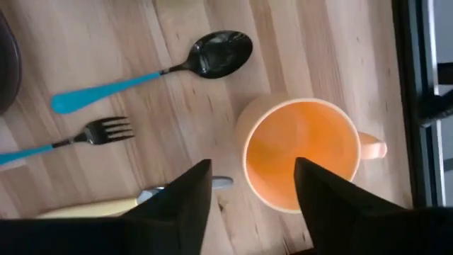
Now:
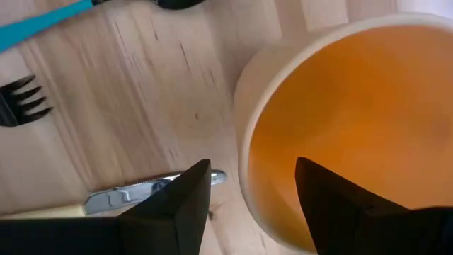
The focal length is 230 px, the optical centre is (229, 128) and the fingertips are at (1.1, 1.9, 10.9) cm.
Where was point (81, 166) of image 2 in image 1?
[137, 172]
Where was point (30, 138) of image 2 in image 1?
[108, 152]
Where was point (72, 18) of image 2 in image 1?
[144, 82]
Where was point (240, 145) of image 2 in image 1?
[240, 155]
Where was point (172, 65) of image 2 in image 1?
[202, 109]
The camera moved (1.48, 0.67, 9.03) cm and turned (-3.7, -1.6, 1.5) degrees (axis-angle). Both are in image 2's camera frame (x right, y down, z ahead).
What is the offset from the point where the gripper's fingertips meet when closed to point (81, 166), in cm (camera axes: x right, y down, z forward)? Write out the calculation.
In image 1: (137, 172)
Lens distortion: small
With the camera's turn undone = (137, 172) rotated by (3.7, 1.6, -1.5) degrees = (146, 159)
Disparity in x = 146 − 81 = 65 px
Pixels from centre = 146 − 229 = -83 px
Depth = (focal length × move right − pixels from centre × move ahead) / disparity = (230 × 1.48 − (-83) × 9.03) / 65 = (340.4 − (-749.49)) / 65 = 1089.89 / 65 = 16.8 cm
Right of the camera ≈ -11.0 cm
Down from the camera ≈ 2.8 cm
Offset = (right, down, depth) − fingertips = (-11.0, 2.8, 16.8) − (1.1, 1.9, 10.9) = (-12.1, 0.9, 5.9) cm
Is that point where the fingertips would close? no
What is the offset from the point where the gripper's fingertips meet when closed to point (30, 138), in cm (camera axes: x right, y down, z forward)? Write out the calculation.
In image 1: (108, 152)
Lens distortion: small
With the camera's turn undone = (108, 152) rotated by (3.7, 1.6, -1.5) degrees = (117, 140)
Disparity in x = 117 − 30 = 87 px
Pixels from centre = 117 − 229 = -112 px
Depth = (focal length × move right − pixels from centre × move ahead) / disparity = (230 × 1.48 − (-112) × 9.03) / 87 = (340.4 − (-1011.36)) / 87 = 1351.76 / 87 = 15.5 cm
Right of the camera ≈ -13.7 cm
Down from the camera ≈ 0.7 cm
Offset = (right, down, depth) − fingertips = (-13.7, 0.7, 15.5) − (1.1, 1.9, 10.9) = (-14.8, -1.2, 4.6) cm
Is that point where the fingertips would close? no
